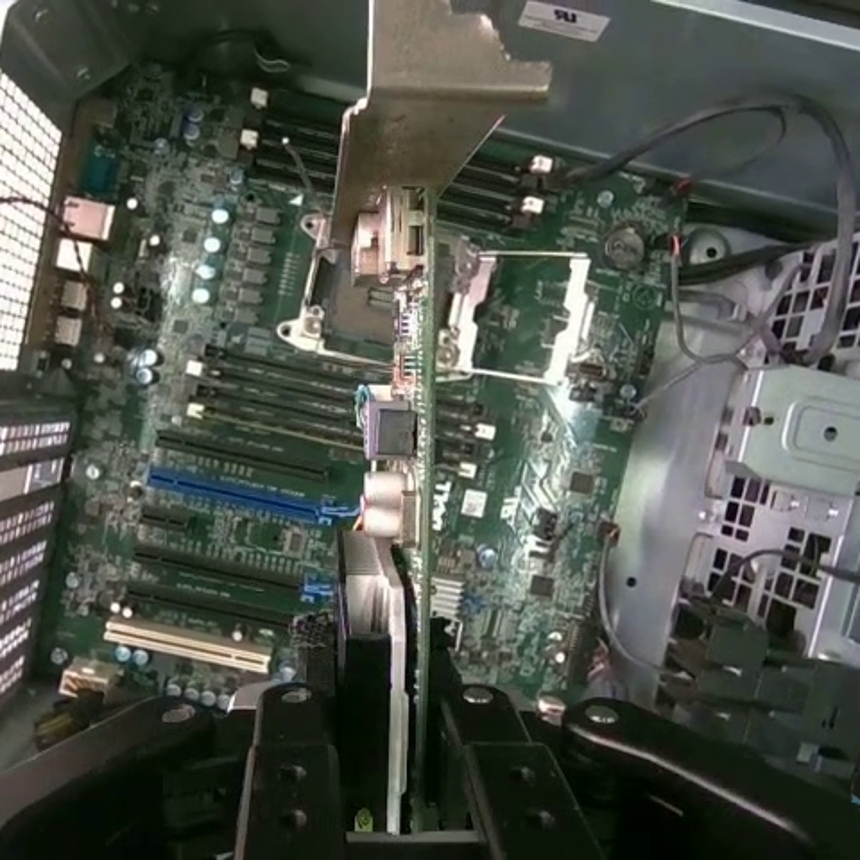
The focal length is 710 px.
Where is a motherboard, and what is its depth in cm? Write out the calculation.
Pixel: (221, 353)
Edge pixels: (53, 368), (625, 468)
Size in pixels = sqrt((625 - 53)^2 + (468 - 368)^2) = 581 px
Actual size ≈ 30.2 cm
Depth = focal length * actual size / size in pixels = 710 * 30.2 / 581 = 36.9 cm
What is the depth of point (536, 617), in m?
0.38
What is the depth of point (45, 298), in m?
0.34
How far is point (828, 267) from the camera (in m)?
0.35
